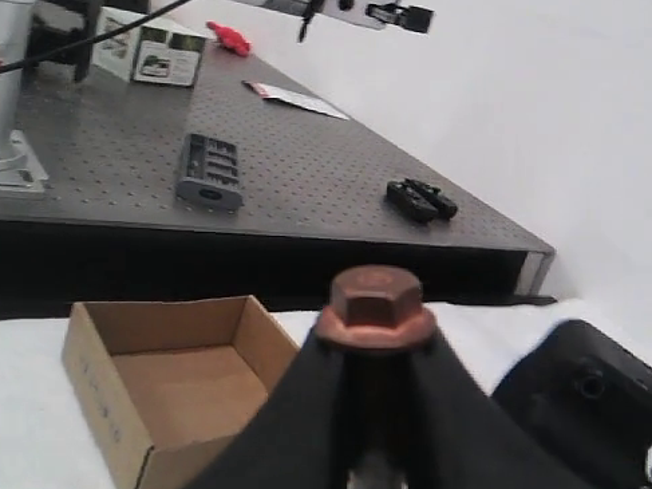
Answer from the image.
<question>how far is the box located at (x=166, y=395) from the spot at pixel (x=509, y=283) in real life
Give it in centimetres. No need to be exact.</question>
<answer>The distance from the spot at pixel (x=509, y=283) to the box located at (x=166, y=395) is 61 cm.</answer>
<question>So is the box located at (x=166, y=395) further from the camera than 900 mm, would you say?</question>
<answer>No.</answer>
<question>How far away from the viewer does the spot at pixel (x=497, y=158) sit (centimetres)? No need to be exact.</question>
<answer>The spot at pixel (x=497, y=158) has a depth from the camera of 110 cm.</answer>
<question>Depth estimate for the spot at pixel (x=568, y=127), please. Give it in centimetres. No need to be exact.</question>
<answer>The spot at pixel (x=568, y=127) sits 98 cm from the camera.</answer>
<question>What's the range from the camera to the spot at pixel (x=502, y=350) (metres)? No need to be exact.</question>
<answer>Along the camera's viewing axis, the spot at pixel (x=502, y=350) is 0.76 m out.</answer>
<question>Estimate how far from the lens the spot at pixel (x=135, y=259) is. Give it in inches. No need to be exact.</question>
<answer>The spot at pixel (x=135, y=259) has a depth from the camera of 25 in.</answer>
